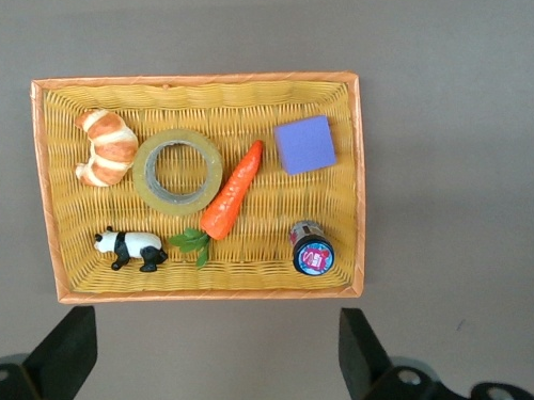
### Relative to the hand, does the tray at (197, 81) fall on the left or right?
left

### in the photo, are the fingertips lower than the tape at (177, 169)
yes

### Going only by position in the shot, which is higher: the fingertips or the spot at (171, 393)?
the fingertips

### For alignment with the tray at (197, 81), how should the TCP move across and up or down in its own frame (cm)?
4.6 to the left, 14.6 up

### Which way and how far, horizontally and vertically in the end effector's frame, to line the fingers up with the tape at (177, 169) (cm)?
8.1 to the left, 3.6 up

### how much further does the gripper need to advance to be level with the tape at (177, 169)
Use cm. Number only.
41.0

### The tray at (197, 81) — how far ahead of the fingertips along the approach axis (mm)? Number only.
344

